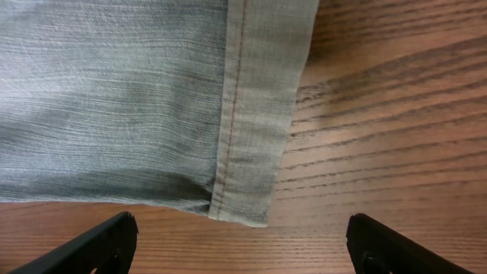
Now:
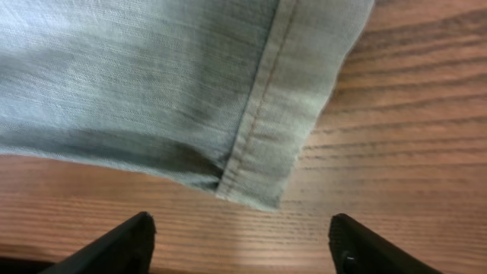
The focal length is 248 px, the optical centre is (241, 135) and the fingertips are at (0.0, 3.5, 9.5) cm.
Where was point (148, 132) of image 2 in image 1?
[143, 167]
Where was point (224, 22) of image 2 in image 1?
[185, 65]
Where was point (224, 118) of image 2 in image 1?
[202, 148]
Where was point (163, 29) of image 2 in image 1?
[135, 78]
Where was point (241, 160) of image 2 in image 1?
[225, 183]
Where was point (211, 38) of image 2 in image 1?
[178, 80]
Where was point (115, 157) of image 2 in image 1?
[116, 193]
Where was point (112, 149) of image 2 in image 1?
[114, 186]
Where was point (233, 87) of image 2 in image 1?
[205, 120]
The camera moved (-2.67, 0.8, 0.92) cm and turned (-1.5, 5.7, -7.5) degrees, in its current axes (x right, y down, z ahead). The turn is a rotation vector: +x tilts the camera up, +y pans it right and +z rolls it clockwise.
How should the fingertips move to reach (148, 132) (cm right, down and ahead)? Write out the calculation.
Match in image 1: (143, 167)
Lens distortion: small
Corrected for the turn = (143, 167) rotated by (1.5, -5.7, 7.5) degrees = (110, 146)
Disparity in x = 110 - 148 = -38 px
Pixels from centre = 110 - 241 = -131 px
Depth = (focal length × move right - pixels from centre × move ahead) / disparity = (248 × (-2.67) - (-131) × 0.92) / (-38) = (-662.16 - (-120.52)) / (-38) = -541.64 / (-38) = 14.3 cm
Right of the camera = (x - centre x) × depth / focal length = (148 - 241) × 14.3 / 248 = -5.4 cm
Down from the camera = (y - centre y) × depth / focal length = (132 - 135) × 14.3 / 248 = -0.2 cm
Offset = (right, down, depth) - fingertips = (-5.4, -0.2, 14.3) - (0.0, 3.5, 9.5) = (-5.4, -3.7, 4.8) cm
Between the fingers? no
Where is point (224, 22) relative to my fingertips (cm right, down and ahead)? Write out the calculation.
Match in image 1: (185, 65)
Lens distortion: small
Corrected for the turn = (185, 65) rotated by (1.5, -5.7, 7.5) degrees = (168, 47)
Disparity in x = 168 - 224 = -56 px
Pixels from centre = 168 - 241 = -73 px
Depth = (focal length × move right - pixels from centre × move ahead) / disparity = (248 × (-2.67) - (-73) × 0.92) / (-56) = (-662.16 - (-67.16)) / (-56) = -595 / (-56) = 10.6 cm
Right of the camera = (x - centre x) × depth / focal length = (224 - 241) × 10.6 / 248 = -0.7 cm
Down from the camera = (y - centre y) × depth / focal length = (22 - 135) × 10.6 / 248 = -4.8 cm
Offset = (right, down, depth) - fingertips = (-0.7, -4.8, 10.6) - (0.0, 3.5, 9.5) = (-0.7, -8.3, 1.1) cm
Between the fingers? no
